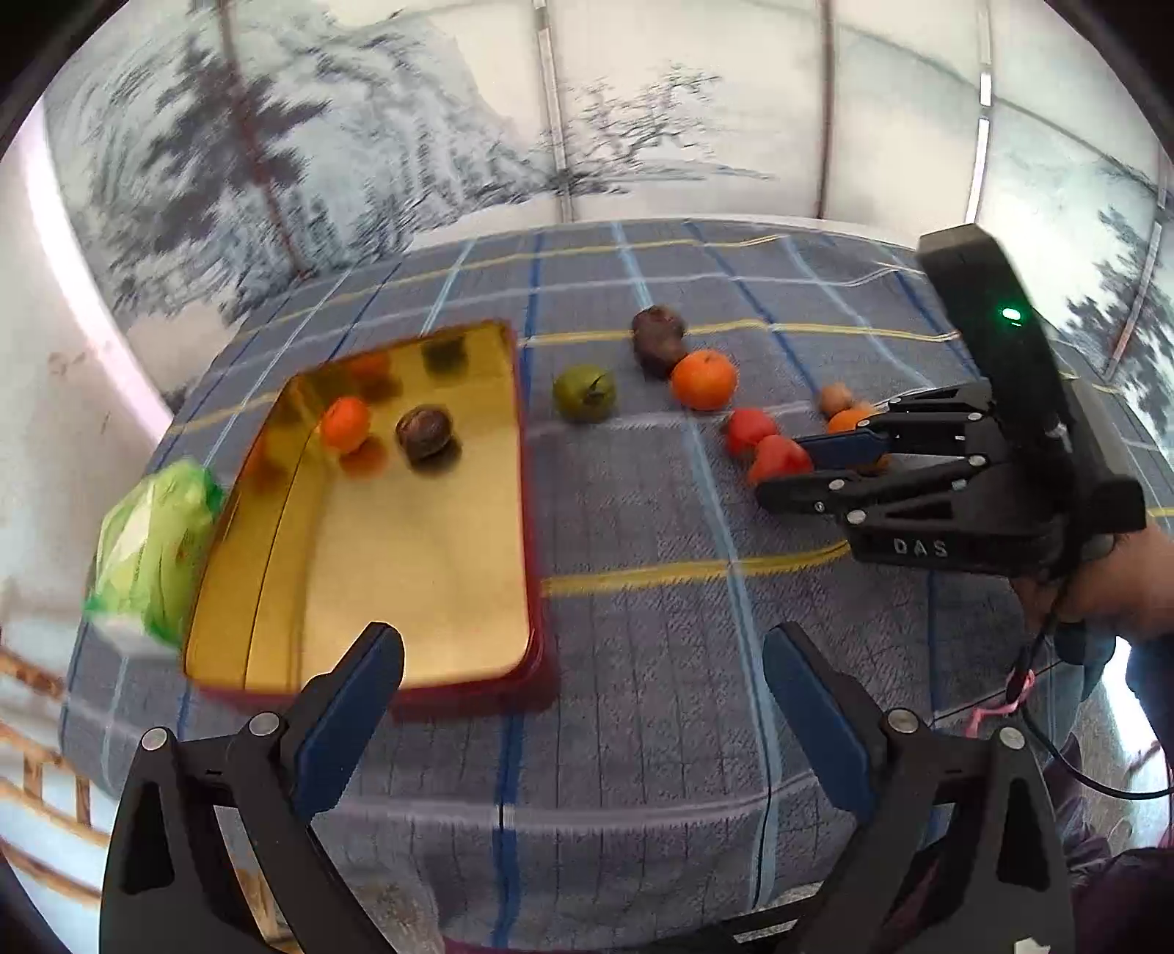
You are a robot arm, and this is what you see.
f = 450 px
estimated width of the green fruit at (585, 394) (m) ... 0.038
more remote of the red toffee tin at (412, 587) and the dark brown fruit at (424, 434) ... dark brown fruit
